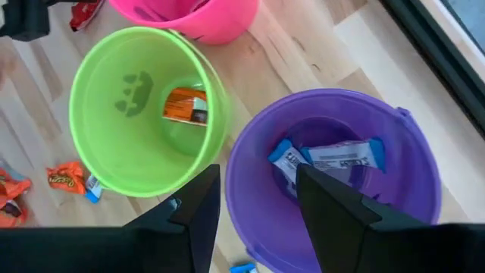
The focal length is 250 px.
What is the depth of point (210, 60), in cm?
31.5
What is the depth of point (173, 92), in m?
0.308
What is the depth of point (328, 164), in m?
0.259
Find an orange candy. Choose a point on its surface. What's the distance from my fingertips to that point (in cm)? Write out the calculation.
Where the fingertips would meet: pixel (265, 177), depth ~ 10.9 cm
Orange candy: pixel (186, 105), depth ~ 29.8 cm
Ahead = object depth - fingertip depth = 29.8 - 10.9 = 18.9 cm
Right of the fingertips ~ -7.7 cm
Down from the fingertips ~ -5.4 cm
Straight-line distance = sqrt(ahead**2 + right**2 + down**2) = sqrt(18.9**2 + (-7.7)**2 + (-5.4)**2) = 21.1 cm
